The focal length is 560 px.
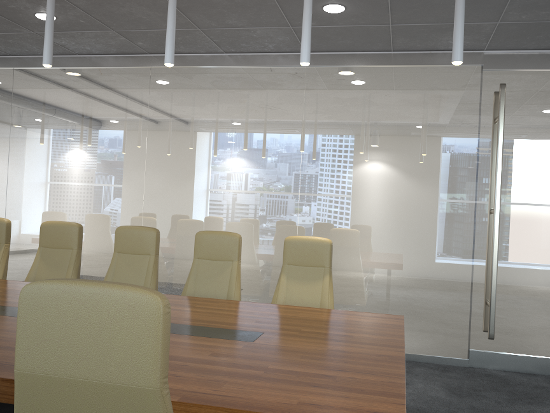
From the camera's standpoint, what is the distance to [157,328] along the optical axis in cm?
146

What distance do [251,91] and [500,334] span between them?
3989mm

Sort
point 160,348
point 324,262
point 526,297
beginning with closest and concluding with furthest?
point 160,348
point 324,262
point 526,297

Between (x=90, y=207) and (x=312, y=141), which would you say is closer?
(x=312, y=141)

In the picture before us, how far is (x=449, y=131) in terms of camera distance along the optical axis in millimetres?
6345

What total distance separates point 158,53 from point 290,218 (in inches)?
105

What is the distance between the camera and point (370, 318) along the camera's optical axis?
397cm

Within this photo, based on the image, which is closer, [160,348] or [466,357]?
[160,348]

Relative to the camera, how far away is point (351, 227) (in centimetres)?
657

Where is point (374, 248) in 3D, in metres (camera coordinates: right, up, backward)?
(1.15, -0.48, -6.51)

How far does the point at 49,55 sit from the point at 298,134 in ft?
10.4

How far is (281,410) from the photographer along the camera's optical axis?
207 centimetres

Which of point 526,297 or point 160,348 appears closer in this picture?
point 160,348

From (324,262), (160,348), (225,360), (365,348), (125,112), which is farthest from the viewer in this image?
(125,112)

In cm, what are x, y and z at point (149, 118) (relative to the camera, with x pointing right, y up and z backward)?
(-159, 112, -715)

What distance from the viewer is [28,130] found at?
24.7 ft

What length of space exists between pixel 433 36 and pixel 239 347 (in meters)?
4.22

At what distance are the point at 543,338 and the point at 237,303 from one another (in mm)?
3733

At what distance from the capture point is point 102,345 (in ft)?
4.90

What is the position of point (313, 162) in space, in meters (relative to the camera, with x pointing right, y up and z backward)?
(0.46, 0.52, -6.68)

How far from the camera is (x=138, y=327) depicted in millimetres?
1475

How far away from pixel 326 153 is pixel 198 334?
384 centimetres

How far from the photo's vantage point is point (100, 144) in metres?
7.30
